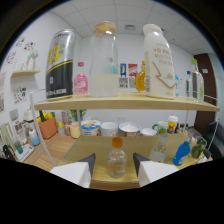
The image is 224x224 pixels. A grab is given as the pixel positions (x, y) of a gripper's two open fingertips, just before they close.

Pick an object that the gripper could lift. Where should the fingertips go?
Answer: [[108, 151], [124, 152]]

